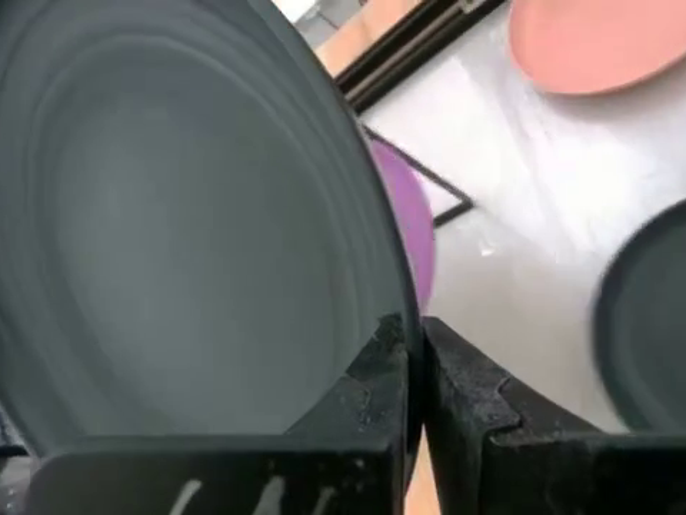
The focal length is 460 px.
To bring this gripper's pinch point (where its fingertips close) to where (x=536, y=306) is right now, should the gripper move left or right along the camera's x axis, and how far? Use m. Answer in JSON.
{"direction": "right", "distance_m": 0.138}

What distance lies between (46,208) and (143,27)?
88 mm

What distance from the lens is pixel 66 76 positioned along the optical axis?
155 millimetres

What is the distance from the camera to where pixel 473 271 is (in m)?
0.41

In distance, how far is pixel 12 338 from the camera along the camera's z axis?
194 mm

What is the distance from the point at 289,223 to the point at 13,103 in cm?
11.5

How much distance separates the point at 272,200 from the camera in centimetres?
13.3

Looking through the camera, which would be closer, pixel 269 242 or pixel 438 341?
pixel 438 341

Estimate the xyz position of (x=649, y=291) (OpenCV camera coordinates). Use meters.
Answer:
(0.211, 0.023, 0.302)

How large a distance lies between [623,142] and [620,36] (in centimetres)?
9.2

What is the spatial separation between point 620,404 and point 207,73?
1.053 ft

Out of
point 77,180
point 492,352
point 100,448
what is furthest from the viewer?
point 492,352

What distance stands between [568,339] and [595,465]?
34.4cm

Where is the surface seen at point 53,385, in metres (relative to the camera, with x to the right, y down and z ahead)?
(-0.116, 0.052, 0.193)

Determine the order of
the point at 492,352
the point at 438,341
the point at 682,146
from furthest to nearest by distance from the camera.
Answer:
the point at 492,352 → the point at 682,146 → the point at 438,341

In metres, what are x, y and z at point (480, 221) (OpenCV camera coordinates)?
(0.126, -0.033, 0.416)

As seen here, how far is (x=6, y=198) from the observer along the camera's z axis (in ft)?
0.60

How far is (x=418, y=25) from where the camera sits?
50.4cm

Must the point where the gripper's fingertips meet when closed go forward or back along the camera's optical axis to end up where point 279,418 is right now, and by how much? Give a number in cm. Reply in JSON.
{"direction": "forward", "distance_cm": 4.0}

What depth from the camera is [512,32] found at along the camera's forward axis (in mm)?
419

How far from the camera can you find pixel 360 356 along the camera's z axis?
81 millimetres

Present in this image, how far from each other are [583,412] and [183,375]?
0.931ft

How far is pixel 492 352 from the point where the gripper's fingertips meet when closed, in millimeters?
300

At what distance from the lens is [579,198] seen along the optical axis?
355 mm

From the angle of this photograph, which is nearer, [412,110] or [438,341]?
[438,341]

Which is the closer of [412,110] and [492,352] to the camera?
[492,352]

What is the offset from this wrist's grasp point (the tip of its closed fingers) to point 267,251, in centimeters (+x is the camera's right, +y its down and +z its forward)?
(-4.0, -2.2, 3.1)
